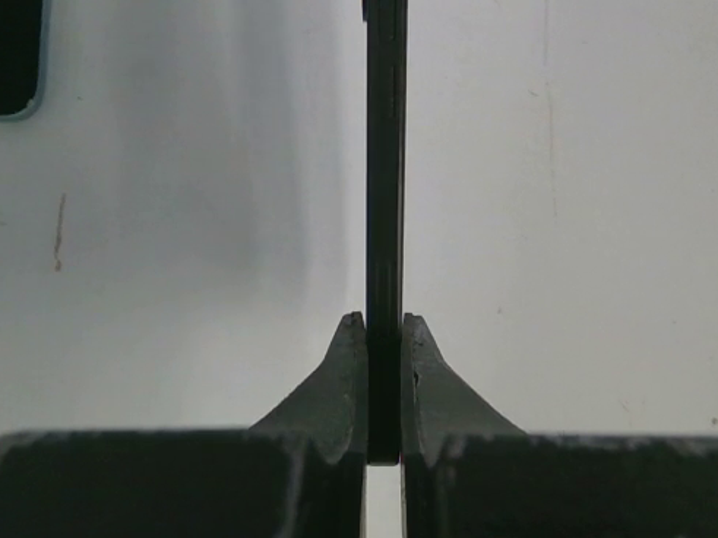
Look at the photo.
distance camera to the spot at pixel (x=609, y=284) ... 27.8 cm
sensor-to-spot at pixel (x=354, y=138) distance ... 22.5 cm
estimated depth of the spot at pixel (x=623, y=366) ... 28.5 cm
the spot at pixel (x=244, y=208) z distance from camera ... 21.1 cm
